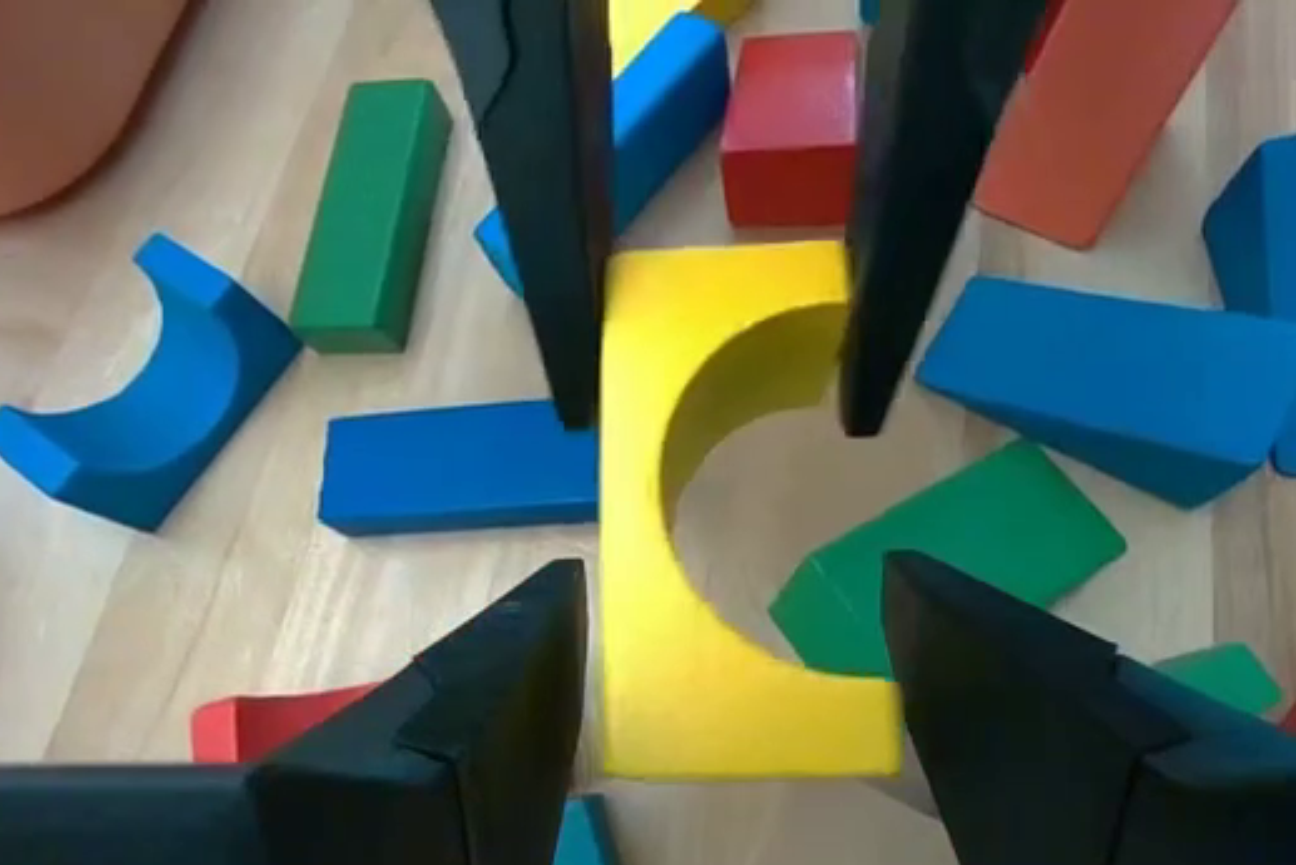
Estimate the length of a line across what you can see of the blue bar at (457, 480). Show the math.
True size ≈ 2.6 cm
Opposite edges: (453, 408), (460, 528)
Size in the image = √((460 - 453)² + (528 - 408)²) = 120 px
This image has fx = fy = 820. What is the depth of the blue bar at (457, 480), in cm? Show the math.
Depth = focal length · true size / size in the image = 820 · 2.6 / 120 = 17.8 cm
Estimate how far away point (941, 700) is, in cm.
8.8
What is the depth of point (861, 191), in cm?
9.5
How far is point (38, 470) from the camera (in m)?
0.169
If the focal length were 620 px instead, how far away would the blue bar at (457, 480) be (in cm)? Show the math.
Depth = focal length · true size / size in the image = 620 · 2.6 / 120 = 13.4 cm
